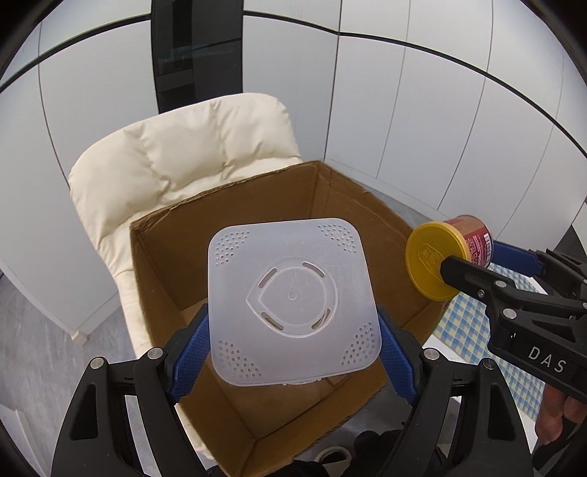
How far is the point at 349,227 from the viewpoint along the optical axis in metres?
0.12

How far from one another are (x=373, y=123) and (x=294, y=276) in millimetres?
1427

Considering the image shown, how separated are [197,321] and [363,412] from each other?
0.77 meters

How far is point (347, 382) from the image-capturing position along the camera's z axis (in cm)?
28.0

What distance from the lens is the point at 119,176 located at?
0.30 m

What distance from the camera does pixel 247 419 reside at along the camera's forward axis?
258 millimetres

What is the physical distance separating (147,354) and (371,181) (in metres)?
1.59

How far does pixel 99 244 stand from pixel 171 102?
0.56m

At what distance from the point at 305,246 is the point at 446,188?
140.5 cm

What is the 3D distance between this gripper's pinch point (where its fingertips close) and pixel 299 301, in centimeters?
3.3

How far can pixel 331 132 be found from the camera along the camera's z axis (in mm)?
1419

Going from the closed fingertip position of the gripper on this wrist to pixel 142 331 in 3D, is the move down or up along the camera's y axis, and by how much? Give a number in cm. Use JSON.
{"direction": "down", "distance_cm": 7.7}

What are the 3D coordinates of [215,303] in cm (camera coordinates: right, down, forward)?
(-3.5, 2.6, 9.7)

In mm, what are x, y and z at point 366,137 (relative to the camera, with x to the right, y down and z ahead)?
(479, -712, 1277)

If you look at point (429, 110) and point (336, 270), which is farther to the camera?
point (429, 110)

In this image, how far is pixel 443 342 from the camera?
31.4cm

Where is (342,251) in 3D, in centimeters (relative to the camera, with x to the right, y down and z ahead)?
(2.5, 0.2, 10.9)

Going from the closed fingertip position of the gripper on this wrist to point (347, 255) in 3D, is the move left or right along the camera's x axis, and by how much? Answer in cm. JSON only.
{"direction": "right", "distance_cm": 2.7}

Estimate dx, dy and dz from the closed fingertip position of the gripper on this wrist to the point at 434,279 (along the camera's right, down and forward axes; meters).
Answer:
(0.100, -0.012, 0.004)

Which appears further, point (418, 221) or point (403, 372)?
point (418, 221)

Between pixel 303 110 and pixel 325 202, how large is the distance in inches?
40.56

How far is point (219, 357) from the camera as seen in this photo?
8.8cm

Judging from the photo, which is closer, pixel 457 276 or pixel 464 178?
pixel 457 276

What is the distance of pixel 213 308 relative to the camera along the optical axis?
97 mm

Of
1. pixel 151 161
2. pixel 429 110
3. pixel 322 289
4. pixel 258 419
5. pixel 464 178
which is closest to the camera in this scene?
pixel 322 289

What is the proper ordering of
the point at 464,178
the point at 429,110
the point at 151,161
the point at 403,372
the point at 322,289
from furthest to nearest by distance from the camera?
the point at 464,178 → the point at 429,110 → the point at 151,161 → the point at 322,289 → the point at 403,372

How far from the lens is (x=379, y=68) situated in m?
0.92
